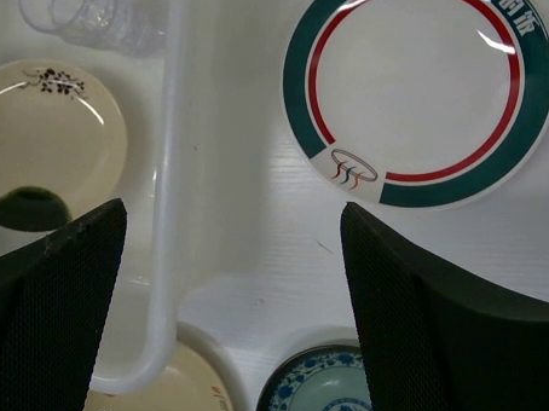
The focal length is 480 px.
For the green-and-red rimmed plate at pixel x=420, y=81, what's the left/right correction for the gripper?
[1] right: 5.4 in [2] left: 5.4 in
1
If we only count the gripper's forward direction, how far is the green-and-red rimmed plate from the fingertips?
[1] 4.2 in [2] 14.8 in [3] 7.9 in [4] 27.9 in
3
